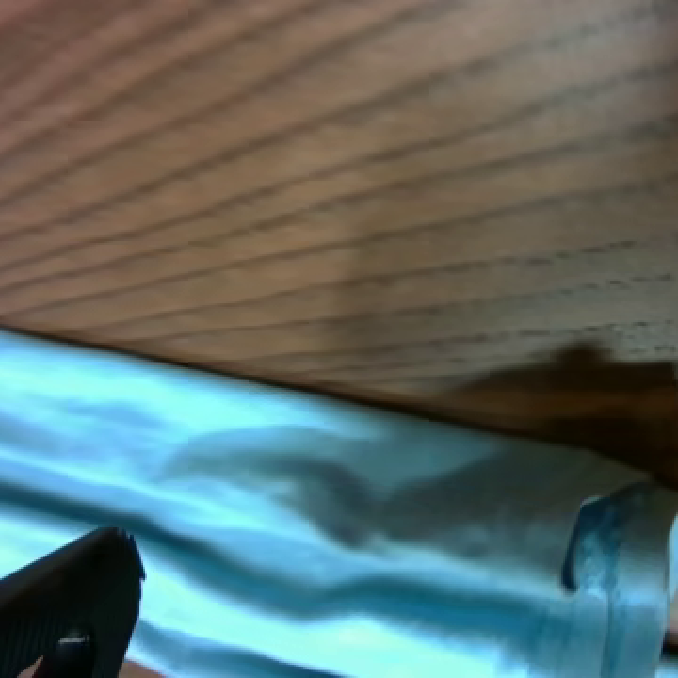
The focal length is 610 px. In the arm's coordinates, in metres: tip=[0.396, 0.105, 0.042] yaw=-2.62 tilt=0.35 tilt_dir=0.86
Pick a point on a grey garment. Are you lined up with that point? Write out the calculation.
Grey garment: pixel (351, 528)
Where the gripper would land: (498, 383)
Offset right in the picture: about -0.028 m
Offset up in the picture: about -0.036 m
Picture right, in the arm's axes = (cos(yaw), sin(yaw)) = (cos(-2.62), sin(-2.62)) = (-0.867, -0.498)
Picture up, in the arm's axes = (-sin(yaw), cos(yaw)) = (0.498, -0.867)
Move = offset right * picture right + offset up * picture up = -0.028 * (-0.867, -0.498) + (-0.036) * (0.498, -0.867) = (0.006, 0.045) m
Goal = tip + move = (0.396, 0.105) + (0.006, 0.045) = (0.402, 0.150) m
Length of the move = sqrt(0.006^2 + 0.045^2) = 0.045 m
Lined up (within 0.02 m)? 0.045 >= 0.02, so no
